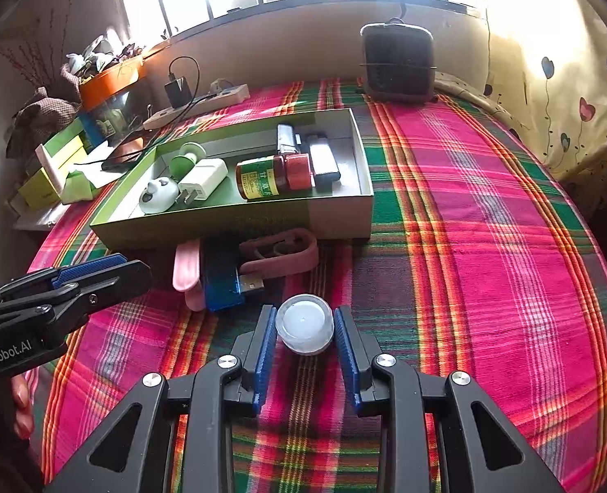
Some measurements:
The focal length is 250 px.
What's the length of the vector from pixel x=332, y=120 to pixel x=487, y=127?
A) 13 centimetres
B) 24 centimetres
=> B)
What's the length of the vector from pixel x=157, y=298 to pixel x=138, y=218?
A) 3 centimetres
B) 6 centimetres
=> B)
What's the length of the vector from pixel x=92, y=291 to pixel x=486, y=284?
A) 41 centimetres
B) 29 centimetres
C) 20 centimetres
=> C)
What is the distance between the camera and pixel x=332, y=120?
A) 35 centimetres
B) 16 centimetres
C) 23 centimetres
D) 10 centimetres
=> C)
